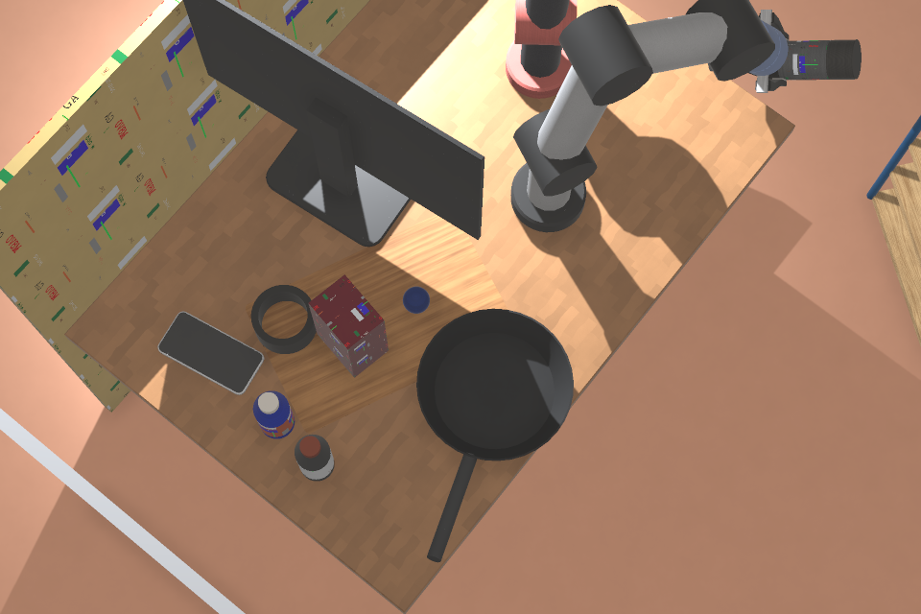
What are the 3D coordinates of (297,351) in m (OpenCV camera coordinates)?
(-0.254, 0.070, 2.468)

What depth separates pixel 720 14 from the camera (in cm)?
217.4

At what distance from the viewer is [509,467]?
7.925ft

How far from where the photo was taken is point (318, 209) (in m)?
2.529

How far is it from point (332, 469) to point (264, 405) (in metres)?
0.166

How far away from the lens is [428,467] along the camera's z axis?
2415 mm

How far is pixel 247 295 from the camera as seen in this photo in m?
2.496

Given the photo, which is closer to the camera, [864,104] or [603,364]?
[603,364]

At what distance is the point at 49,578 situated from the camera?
3101 mm

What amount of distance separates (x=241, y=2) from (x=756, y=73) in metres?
0.807

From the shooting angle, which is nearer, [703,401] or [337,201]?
[337,201]

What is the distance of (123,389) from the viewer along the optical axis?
3.173m

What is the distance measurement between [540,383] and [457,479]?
211 mm

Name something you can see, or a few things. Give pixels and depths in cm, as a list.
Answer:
- monitor (344, 130): 231.4 cm
- box (349, 325): 231.0 cm

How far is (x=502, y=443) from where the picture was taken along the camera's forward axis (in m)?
2.422

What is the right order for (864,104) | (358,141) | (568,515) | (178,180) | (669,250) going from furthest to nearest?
(864,104)
(568,515)
(178,180)
(669,250)
(358,141)

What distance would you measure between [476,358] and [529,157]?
0.332 metres

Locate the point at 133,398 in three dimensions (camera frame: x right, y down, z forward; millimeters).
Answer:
(-664, 186, 3210)
